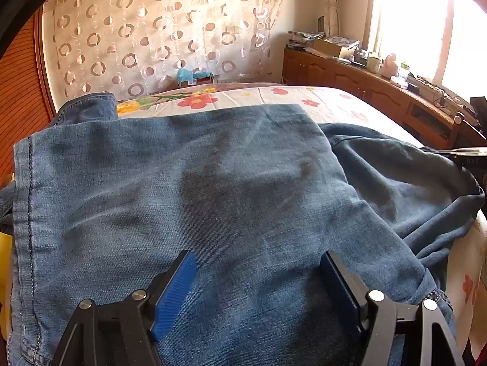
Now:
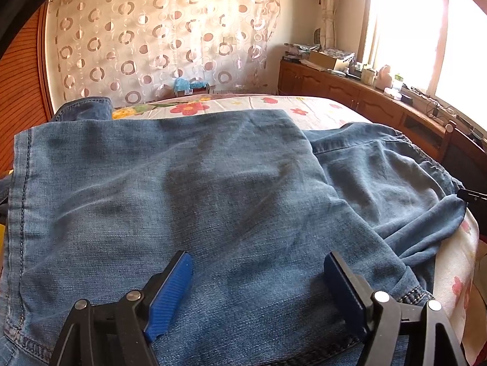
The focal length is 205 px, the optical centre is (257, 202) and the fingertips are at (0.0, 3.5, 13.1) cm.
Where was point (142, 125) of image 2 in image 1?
[152, 124]
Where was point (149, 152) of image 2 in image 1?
[161, 153]
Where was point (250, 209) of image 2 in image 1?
[273, 210]
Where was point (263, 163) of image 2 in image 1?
[283, 163]
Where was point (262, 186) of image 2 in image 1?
[285, 187]
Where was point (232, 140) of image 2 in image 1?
[249, 137]
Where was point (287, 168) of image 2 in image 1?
[310, 167]
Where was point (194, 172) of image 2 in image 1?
[212, 174]
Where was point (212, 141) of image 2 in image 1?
[228, 139]
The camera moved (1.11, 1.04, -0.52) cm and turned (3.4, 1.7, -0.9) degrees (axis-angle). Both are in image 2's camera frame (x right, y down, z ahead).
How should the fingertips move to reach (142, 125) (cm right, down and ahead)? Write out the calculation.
In image 1: (152, 124)
Lens distortion: too large to triangulate
Estimated depth ≈ 15.1 cm
Right of the camera ≈ -10.2 cm
Down from the camera ≈ -6.8 cm
Offset = (right, down, depth) - fingertips = (-10.2, -6.8, 15.1) - (0.0, 3.5, 13.1) = (-10.2, -10.3, 2.0) cm
If I closed now, would that point be between the fingertips? no
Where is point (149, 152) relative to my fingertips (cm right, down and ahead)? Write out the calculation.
In image 1: (161, 153)
Lens distortion: too large to triangulate
Estimated depth ≈ 14.6 cm
Right of the camera ≈ -8.8 cm
Down from the camera ≈ -4.0 cm
Offset = (right, down, depth) - fingertips = (-8.8, -4.0, 14.6) - (0.0, 3.5, 13.1) = (-8.8, -7.5, 1.5) cm
If I closed now, would that point be between the fingertips? no
